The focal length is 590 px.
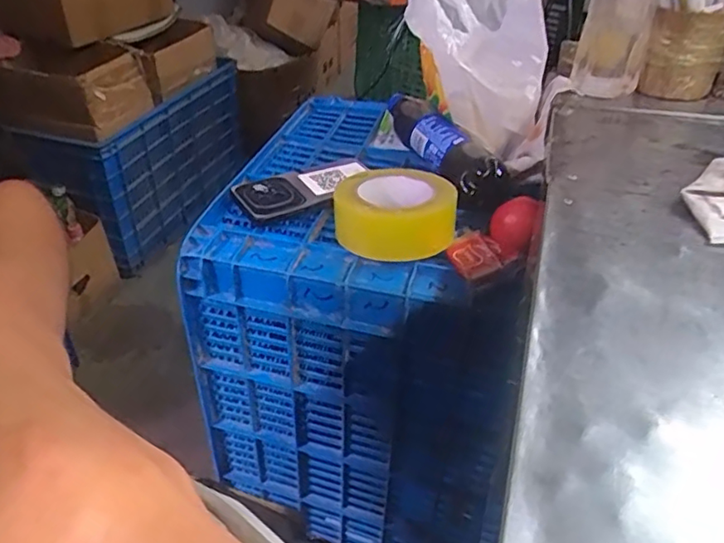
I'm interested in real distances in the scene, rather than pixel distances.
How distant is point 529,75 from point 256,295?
417 millimetres

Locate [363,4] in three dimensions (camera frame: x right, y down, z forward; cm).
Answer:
(0.4, -68.0, 151.1)

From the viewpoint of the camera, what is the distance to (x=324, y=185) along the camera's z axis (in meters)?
0.691

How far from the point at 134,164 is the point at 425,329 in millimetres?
1232

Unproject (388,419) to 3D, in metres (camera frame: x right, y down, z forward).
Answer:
(0.030, 0.168, 0.670)

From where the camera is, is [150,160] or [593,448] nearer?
[593,448]

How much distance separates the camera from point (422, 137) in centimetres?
72.4

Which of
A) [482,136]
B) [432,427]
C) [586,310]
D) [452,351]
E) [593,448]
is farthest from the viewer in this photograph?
[482,136]

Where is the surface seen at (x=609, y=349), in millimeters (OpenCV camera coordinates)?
(142, 45, 340)

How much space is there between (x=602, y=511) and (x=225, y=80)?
1817 mm

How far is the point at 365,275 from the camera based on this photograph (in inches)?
22.80

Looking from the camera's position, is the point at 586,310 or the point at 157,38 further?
the point at 157,38

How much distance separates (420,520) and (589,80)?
55.7 centimetres

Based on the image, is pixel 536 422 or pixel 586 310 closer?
pixel 536 422

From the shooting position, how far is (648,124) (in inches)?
23.80

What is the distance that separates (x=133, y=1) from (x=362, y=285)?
1462 mm

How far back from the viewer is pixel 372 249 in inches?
22.86

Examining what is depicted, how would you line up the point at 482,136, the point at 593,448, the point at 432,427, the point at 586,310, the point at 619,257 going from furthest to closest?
the point at 482,136
the point at 432,427
the point at 619,257
the point at 586,310
the point at 593,448

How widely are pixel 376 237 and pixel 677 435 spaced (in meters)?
0.334

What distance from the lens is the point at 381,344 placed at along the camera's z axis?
602mm

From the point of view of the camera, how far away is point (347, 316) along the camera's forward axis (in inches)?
23.22

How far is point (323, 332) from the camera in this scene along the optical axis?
0.610m

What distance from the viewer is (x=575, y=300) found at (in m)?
0.374
